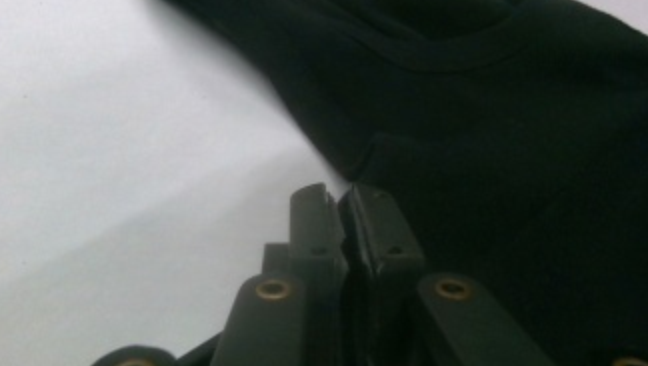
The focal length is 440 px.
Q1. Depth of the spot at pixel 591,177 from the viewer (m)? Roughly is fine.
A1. Close to 0.20 m.

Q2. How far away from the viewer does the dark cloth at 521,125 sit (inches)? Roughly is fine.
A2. Looks like 8 in.

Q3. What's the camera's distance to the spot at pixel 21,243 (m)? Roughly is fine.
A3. 0.12 m, roughly.

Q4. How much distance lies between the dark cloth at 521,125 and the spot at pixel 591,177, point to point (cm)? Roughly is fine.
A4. I'd say 4 cm.

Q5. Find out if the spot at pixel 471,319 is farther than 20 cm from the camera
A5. no

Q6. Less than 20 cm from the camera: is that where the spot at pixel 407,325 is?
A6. yes

